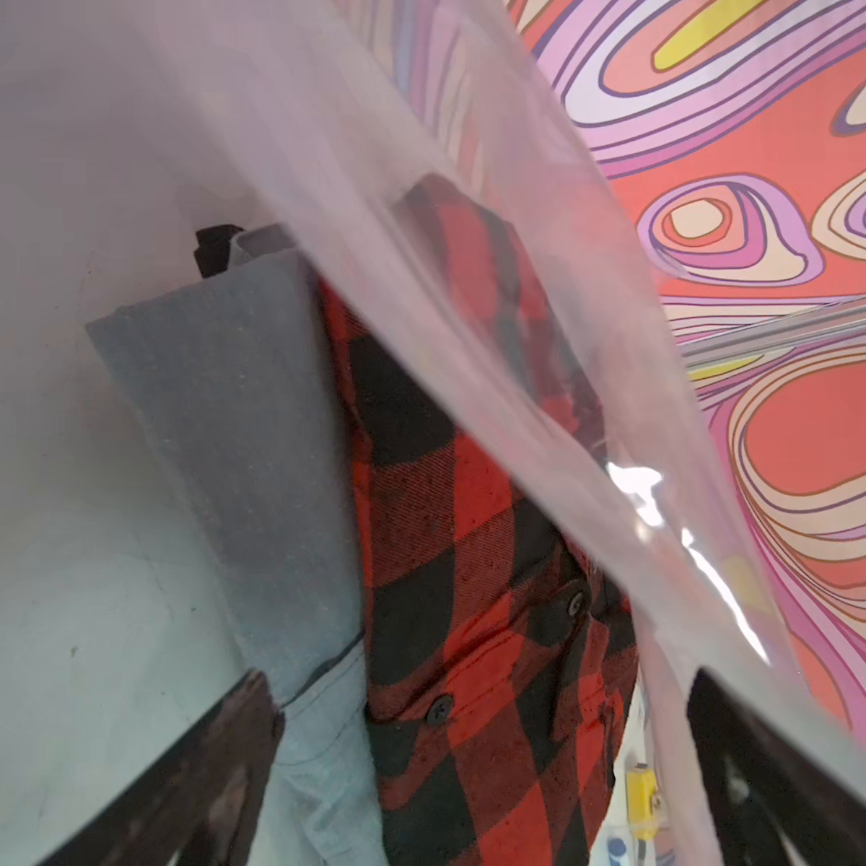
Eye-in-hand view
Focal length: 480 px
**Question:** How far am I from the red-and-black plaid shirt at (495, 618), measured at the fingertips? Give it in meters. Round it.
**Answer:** About 0.11 m.

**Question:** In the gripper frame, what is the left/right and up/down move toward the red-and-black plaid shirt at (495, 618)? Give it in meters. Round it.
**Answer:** 0.01 m to the right / 0.07 m down.

